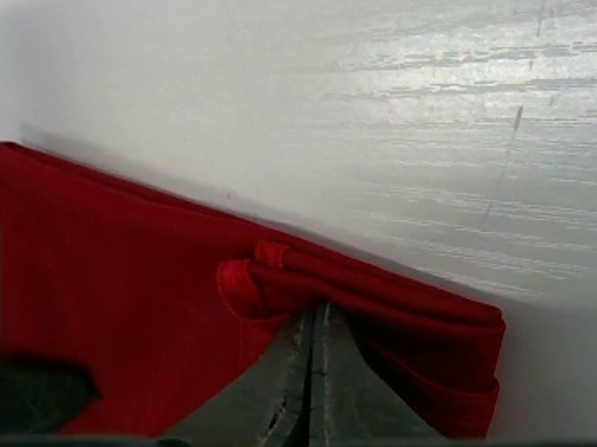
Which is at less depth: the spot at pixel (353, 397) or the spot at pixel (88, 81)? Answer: The spot at pixel (353, 397)
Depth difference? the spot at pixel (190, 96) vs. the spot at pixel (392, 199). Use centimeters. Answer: 3.2 cm
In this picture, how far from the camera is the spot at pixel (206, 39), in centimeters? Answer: 16.4 cm
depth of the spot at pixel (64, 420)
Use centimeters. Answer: 21.5 cm
